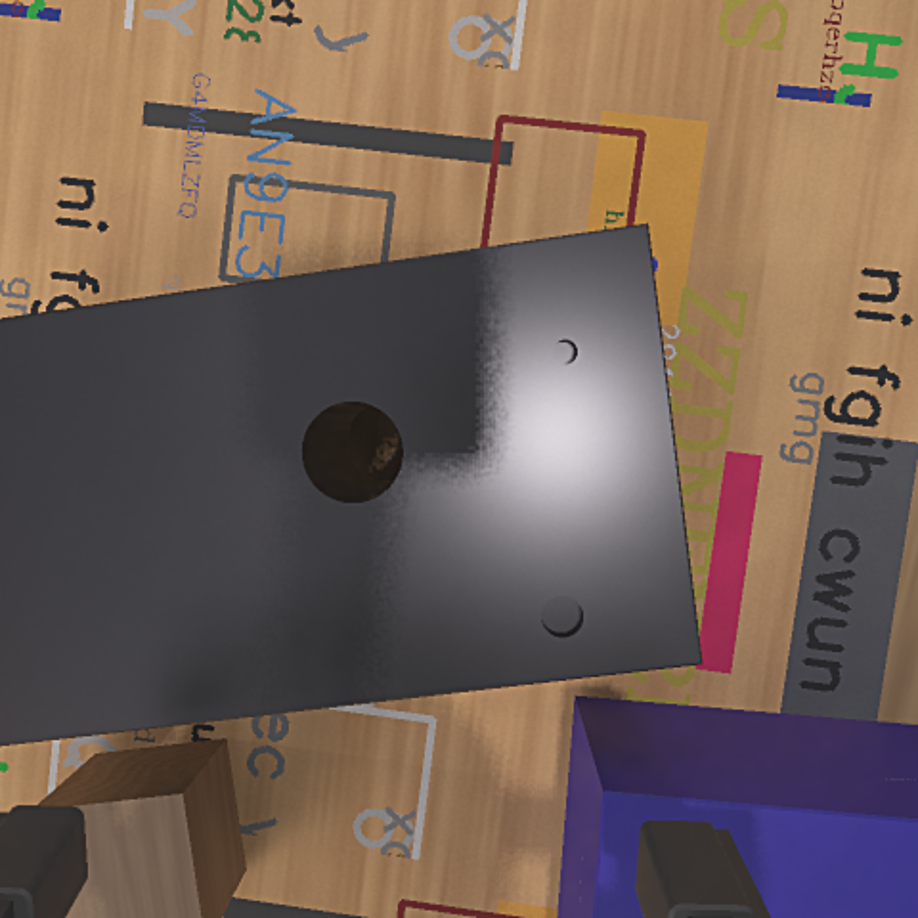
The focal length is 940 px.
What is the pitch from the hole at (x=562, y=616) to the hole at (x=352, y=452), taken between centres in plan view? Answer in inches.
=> 1.9 inches
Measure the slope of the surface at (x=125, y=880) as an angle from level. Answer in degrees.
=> 0 deg
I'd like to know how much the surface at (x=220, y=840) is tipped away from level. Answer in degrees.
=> 90 deg
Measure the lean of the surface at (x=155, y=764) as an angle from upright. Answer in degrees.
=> 0 deg
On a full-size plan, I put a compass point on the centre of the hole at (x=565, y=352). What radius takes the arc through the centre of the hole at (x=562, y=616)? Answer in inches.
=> 1.9 inches
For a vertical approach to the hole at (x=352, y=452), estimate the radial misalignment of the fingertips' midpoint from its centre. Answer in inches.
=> 2.3 inches
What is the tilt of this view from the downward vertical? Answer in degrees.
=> 4 deg
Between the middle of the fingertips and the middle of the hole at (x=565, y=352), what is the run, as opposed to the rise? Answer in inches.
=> 3.3 inches
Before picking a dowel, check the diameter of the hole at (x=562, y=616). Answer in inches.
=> 0.3 inches
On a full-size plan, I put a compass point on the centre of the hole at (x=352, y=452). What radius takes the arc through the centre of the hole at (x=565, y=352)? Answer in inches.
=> 1.7 inches
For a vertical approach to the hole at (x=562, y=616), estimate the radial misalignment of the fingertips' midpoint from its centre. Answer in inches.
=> 1.7 inches
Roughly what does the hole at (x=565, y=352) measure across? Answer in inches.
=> 0.2 inches
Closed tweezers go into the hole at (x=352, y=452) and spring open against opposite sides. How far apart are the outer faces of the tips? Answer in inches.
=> 0.7 inches
